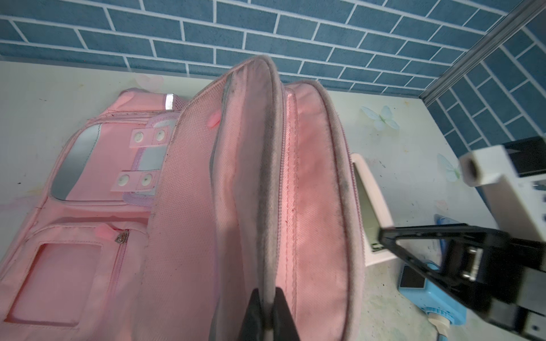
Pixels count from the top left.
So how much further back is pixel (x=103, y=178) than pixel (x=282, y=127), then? approx. 15.4 centimeters
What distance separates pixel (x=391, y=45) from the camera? approx. 48.2 centimeters
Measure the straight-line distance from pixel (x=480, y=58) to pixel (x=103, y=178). approx. 91.3 centimeters
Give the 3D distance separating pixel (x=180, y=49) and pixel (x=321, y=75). approx. 35.9 centimeters
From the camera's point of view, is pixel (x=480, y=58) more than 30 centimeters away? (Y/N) Y
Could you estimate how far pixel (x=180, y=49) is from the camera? approx. 41.2 centimeters
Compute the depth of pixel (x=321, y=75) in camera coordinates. approx. 52.8 centimeters
